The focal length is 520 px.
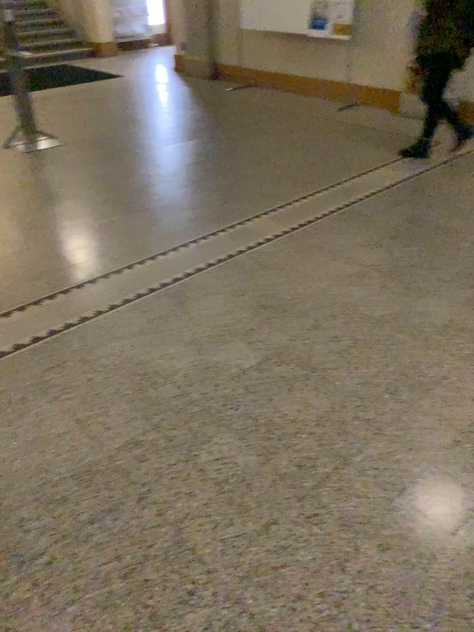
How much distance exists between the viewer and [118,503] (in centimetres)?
170

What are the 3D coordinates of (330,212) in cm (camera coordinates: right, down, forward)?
(67, -69, 370)

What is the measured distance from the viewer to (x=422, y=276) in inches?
115

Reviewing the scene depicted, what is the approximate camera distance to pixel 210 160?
472 cm

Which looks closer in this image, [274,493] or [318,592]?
[318,592]

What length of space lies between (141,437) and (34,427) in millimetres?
419

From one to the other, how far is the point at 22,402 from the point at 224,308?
1055 millimetres

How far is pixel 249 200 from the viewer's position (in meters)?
3.93

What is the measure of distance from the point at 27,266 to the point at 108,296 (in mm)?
668

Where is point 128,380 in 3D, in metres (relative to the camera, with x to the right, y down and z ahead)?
(-0.46, 0.30, 2.22)

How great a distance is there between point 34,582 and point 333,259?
2264mm

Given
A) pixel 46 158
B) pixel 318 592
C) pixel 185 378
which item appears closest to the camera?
pixel 318 592

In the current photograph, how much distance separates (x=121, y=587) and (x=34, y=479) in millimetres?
531

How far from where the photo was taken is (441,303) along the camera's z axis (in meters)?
2.68

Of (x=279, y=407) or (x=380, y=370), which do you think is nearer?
(x=279, y=407)

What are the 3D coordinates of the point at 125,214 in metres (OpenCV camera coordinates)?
(-0.78, -0.67, 3.72)

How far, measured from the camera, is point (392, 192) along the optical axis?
3992mm

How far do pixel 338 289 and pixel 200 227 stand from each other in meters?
1.16

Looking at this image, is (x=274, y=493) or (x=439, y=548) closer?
(x=439, y=548)

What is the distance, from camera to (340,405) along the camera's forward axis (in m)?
2.07

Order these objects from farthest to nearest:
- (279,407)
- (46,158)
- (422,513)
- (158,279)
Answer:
1. (46,158)
2. (158,279)
3. (279,407)
4. (422,513)

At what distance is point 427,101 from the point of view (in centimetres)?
426

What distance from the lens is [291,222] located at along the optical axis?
357cm
